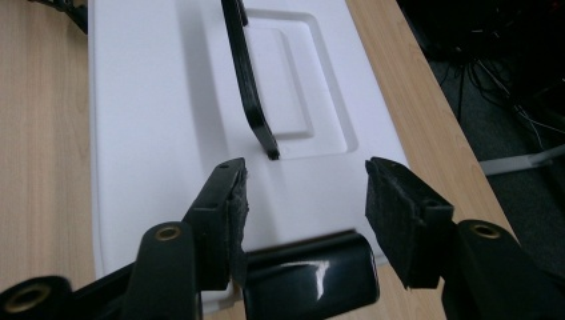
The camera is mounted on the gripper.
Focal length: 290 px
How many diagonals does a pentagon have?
A pentagon has five diagonals.
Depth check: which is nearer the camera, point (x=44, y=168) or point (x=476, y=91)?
Point (x=44, y=168).
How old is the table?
The photo can't show how old the table is.
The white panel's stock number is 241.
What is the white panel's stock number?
It's 241.
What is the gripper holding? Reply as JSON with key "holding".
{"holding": null}
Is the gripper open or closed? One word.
Open
